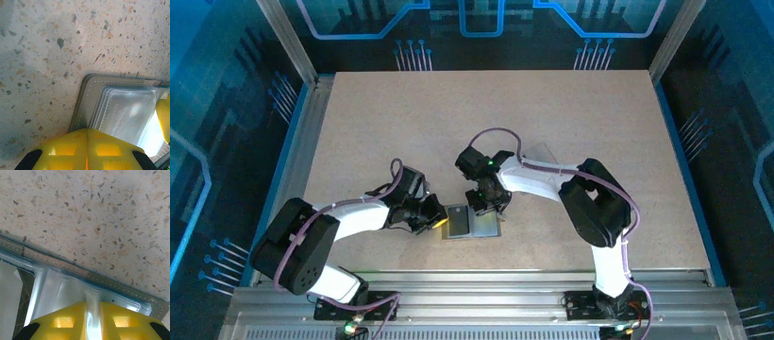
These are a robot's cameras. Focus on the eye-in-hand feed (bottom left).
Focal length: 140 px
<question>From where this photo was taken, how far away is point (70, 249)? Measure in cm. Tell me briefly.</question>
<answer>8.8 centimetres.</answer>
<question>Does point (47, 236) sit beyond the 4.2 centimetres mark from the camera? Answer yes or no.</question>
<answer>yes</answer>
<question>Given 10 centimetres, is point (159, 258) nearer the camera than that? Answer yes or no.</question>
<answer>yes</answer>
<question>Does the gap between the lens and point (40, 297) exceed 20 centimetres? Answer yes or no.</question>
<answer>no</answer>
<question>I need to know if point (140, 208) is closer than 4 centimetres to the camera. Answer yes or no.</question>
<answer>no</answer>
